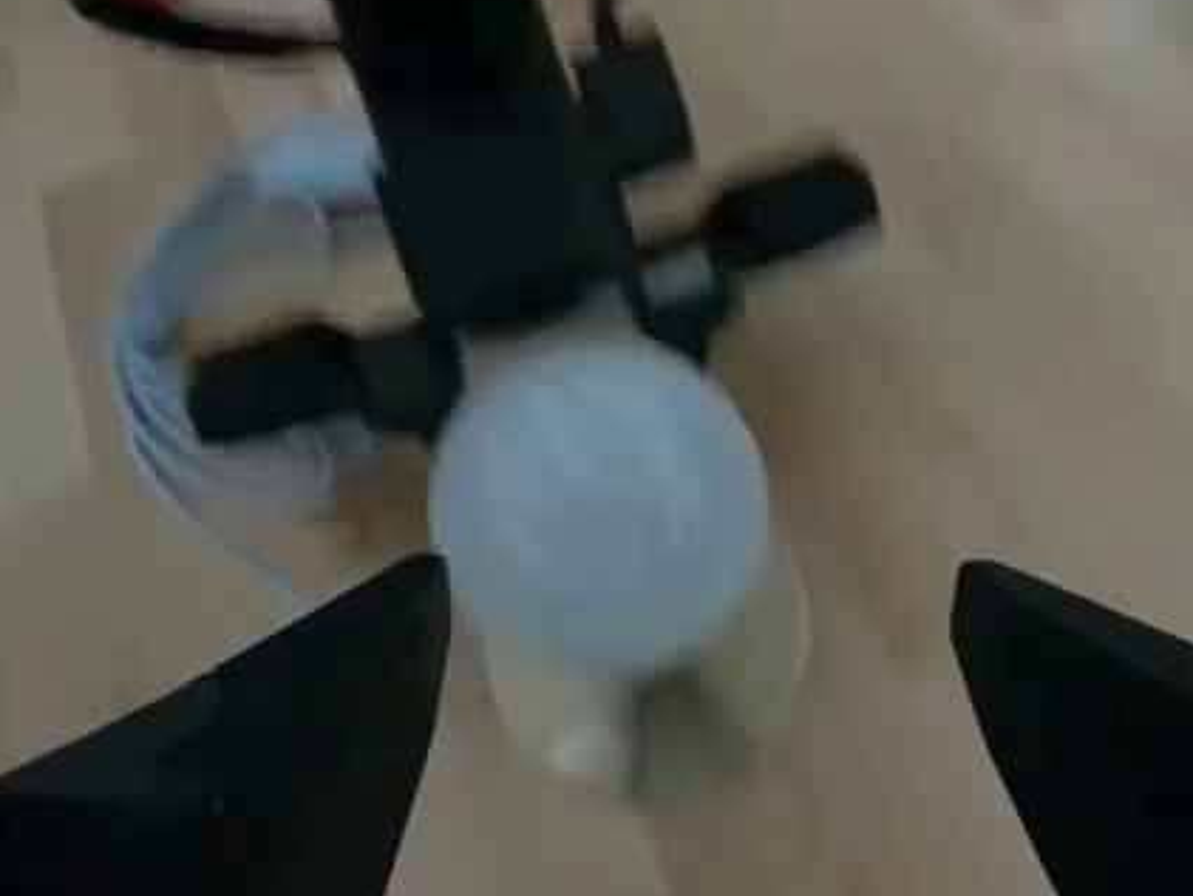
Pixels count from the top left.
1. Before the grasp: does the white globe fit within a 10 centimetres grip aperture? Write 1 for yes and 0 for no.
1
